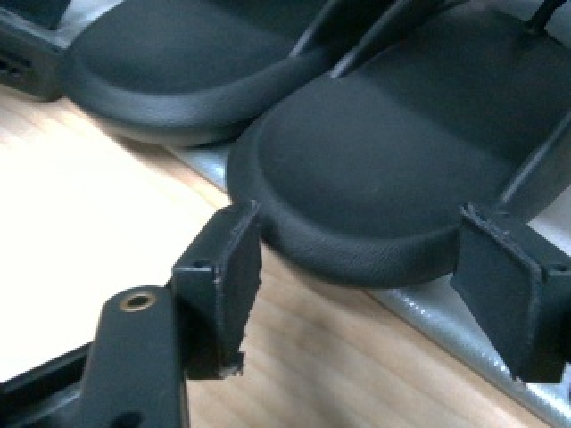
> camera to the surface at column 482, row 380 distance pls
11.7 cm.
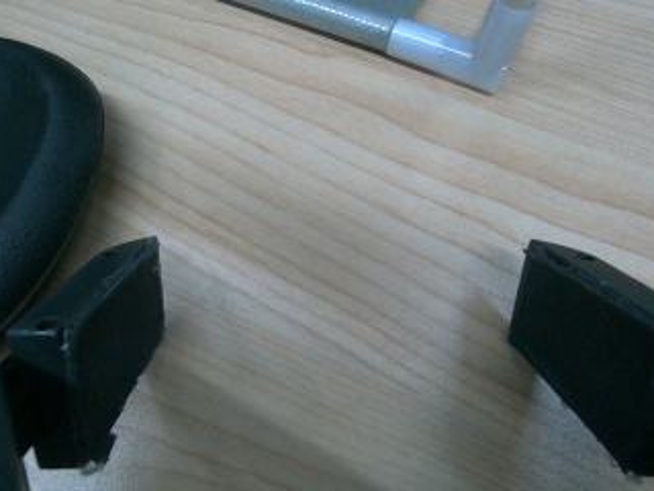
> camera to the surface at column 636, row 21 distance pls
16.3 cm.
